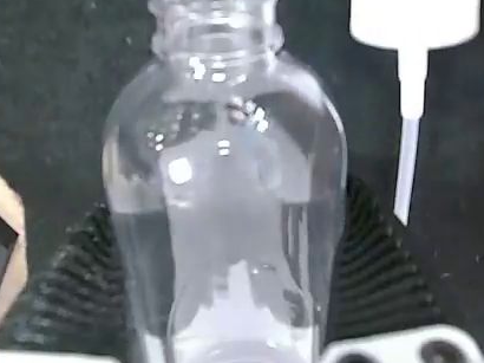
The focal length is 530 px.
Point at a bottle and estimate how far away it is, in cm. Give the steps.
Location: (224, 151)
Edge pixels: (104, 176), (345, 176)
Span in the image = 345 - 104 = 241 px
True span ≈ 5.0 cm
Distance from the camera = focal length · true span / span in the image = 530 · 5.0 / 241 = 11.0 cm
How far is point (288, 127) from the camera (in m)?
0.105
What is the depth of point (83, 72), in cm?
12.0
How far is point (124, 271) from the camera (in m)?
0.104
